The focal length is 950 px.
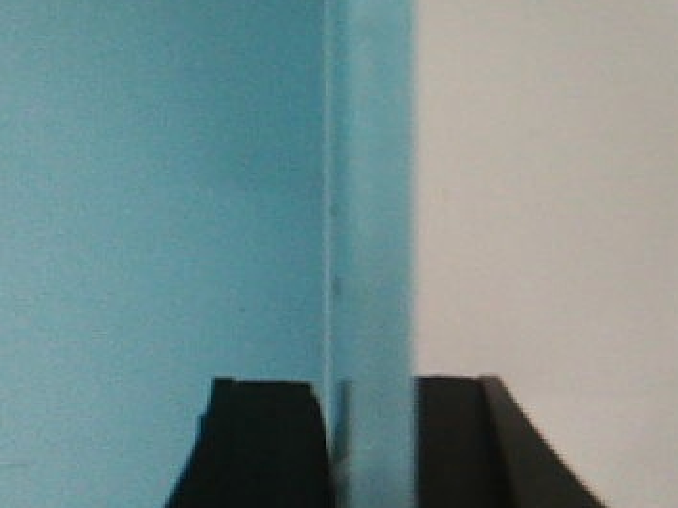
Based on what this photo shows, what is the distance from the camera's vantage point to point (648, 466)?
0.309 meters

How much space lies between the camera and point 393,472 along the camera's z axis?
7.7 cm

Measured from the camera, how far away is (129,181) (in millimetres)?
185

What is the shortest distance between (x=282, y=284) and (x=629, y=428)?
163 millimetres

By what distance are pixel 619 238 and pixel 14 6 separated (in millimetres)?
199

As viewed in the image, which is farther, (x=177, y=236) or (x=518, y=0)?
(x=518, y=0)

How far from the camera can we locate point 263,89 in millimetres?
184

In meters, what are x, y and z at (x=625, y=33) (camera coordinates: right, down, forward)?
(0.090, -0.069, 0.291)

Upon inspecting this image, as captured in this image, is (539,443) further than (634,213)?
No

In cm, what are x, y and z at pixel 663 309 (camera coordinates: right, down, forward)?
(10.5, 1.8, 30.6)

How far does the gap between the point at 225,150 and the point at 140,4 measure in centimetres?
3.2

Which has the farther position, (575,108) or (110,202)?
(575,108)

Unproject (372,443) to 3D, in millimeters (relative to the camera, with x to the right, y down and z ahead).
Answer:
(3, 15, 78)

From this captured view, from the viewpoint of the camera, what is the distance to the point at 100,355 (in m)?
0.190

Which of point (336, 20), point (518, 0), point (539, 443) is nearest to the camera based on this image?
point (539, 443)

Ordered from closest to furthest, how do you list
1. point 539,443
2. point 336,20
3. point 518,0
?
point 539,443 → point 336,20 → point 518,0

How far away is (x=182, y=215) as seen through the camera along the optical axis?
0.187 metres

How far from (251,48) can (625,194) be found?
0.161m

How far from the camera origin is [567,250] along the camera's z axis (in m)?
0.304

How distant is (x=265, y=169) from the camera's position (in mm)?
186

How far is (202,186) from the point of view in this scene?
0.611ft

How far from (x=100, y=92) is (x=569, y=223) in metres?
0.170

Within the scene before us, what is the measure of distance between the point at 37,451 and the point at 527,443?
0.408ft
